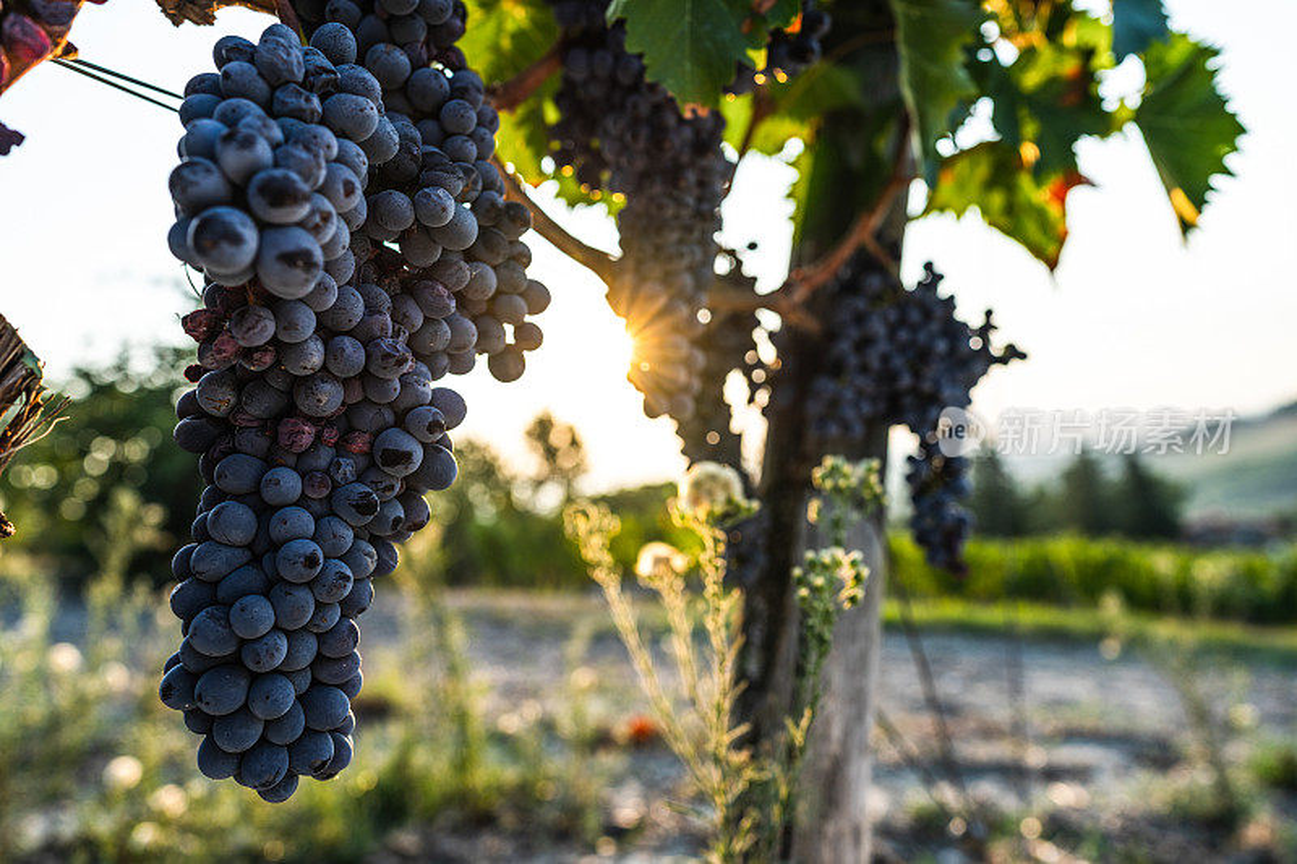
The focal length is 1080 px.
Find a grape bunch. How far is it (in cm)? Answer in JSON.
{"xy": [289, 414], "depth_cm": 33.1}
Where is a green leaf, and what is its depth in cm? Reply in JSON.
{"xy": [1185, 122], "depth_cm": 58.7}
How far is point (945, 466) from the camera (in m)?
0.59
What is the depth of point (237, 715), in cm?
31.3
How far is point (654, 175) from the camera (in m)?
0.50
